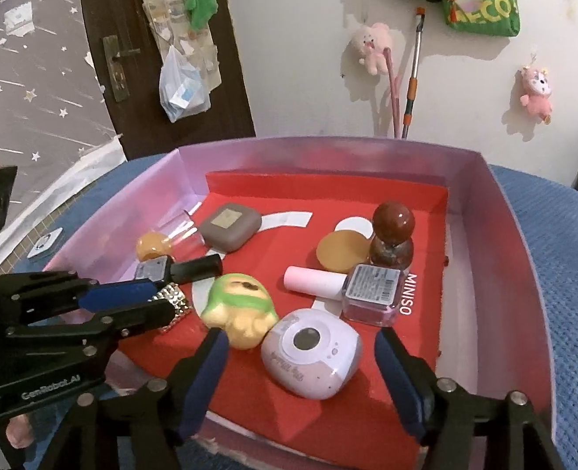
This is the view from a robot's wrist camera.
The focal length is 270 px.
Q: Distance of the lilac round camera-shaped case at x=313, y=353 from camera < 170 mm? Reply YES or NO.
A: YES
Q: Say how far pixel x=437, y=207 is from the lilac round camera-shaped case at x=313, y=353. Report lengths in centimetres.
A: Close to 16.8 cm.
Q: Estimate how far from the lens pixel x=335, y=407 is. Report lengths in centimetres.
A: Somewhere near 11.6 cm.
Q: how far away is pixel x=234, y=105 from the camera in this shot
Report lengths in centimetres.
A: About 126.8 cm.
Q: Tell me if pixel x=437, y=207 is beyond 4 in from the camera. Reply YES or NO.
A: YES
